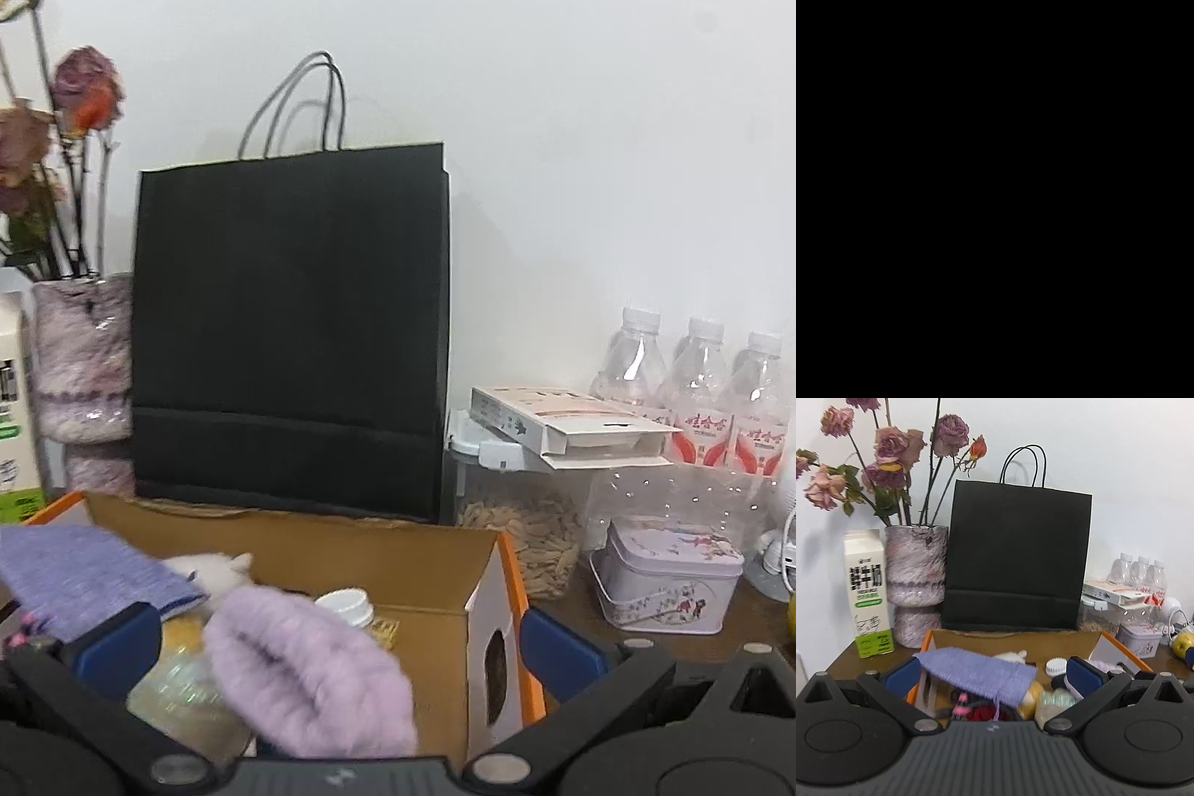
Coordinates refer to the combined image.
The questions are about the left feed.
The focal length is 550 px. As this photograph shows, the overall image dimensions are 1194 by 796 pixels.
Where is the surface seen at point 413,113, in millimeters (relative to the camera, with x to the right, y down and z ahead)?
(19, -258, 452)

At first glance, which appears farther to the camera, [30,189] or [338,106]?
[338,106]

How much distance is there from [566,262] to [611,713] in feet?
1.45

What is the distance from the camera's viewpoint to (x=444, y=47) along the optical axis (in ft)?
1.42

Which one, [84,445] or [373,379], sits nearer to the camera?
[373,379]

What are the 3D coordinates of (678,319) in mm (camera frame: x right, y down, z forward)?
(252, -77, 446)

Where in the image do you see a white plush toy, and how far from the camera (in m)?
(215, 570), 0.329 m

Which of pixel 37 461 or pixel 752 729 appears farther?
pixel 37 461

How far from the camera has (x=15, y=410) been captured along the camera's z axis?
41.2 cm

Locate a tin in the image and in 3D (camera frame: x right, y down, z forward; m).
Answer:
(666,574), at (0.196, 0.118, 0.346)

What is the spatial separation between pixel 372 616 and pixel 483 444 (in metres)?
0.14

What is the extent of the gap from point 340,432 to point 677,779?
1.177ft

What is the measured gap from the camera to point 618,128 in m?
0.42

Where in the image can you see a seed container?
(526, 538)

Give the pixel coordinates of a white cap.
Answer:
(345, 604)

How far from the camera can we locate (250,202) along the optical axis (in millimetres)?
383

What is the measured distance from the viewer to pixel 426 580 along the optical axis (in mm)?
370

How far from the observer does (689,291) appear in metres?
0.44

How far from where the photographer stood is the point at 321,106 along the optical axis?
46.2 centimetres

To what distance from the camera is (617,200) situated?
43.7 cm

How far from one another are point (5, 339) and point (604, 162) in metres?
0.55
